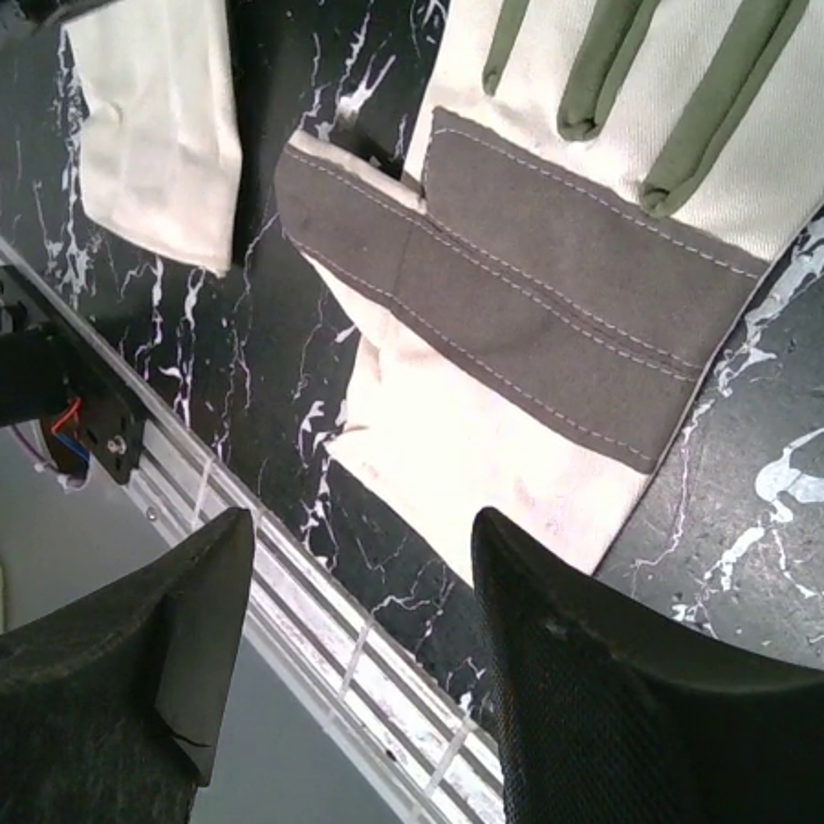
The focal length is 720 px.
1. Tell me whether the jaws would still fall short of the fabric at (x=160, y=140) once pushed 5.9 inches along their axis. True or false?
True.
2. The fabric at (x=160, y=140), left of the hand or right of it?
Left, that's it.
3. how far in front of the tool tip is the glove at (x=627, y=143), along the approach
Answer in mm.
It's 116 millimeters.
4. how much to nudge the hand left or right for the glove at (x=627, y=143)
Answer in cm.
Probably 7.6 centimeters to the right.
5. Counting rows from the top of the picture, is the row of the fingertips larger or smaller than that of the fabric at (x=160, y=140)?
The row number is larger for the fingertips.
